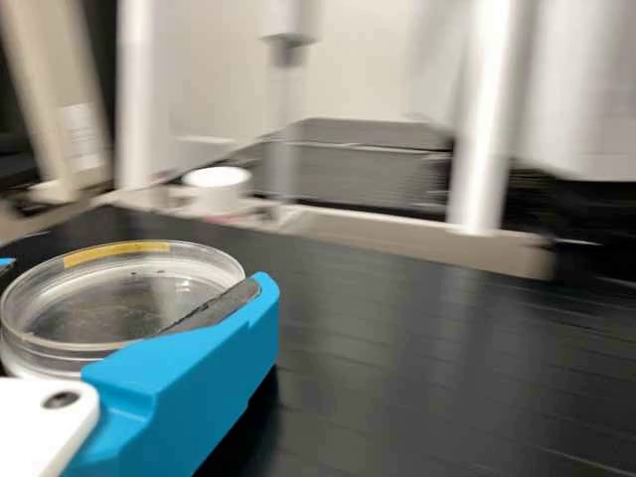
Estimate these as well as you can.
Next: depth of the spot at pixel column 58, row 102 minus depth of the spot at pixel column 496, row 43. (in cm) A rough figure will do. 8 centimetres farther.
I need the depth offset of the spot at pixel column 453, row 271 relative to the spot at pixel column 622, row 381, please. (in cm) A rough figure will do. About 8 centimetres.
Tell me the distance from the camera to the spot at pixel column 589, row 19. (in cm) A rough figure will do. The camera is 23 centimetres from the spot at pixel column 589, row 19.
Give the depth of the spot at pixel column 547, row 259 relative to the camera. (in cm) A rough figure will do. Looks like 28 centimetres.
Distance between the spot at pixel column 453, row 271 and the spot at pixel column 622, row 381 please
(in cm) A rough figure will do. My estimate is 10 centimetres.
So how far away from us is the spot at pixel column 556, row 278 in this picture (cm)? A rough figure will do. I'd estimate 26 centimetres.
